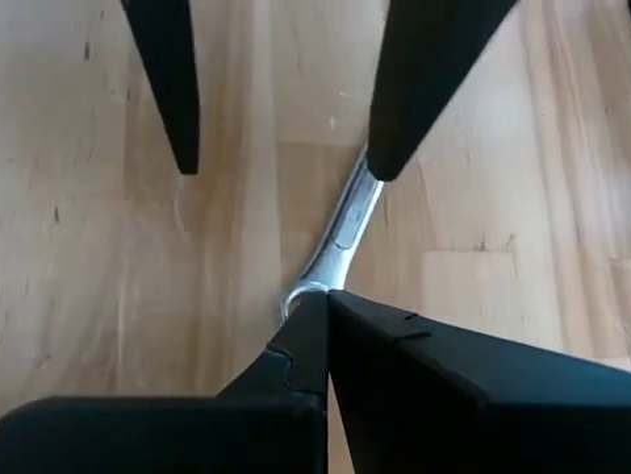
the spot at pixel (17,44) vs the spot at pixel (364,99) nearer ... The spot at pixel (17,44).
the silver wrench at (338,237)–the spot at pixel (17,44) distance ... 4.3 inches.
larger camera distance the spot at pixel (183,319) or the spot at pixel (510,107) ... The spot at pixel (510,107).
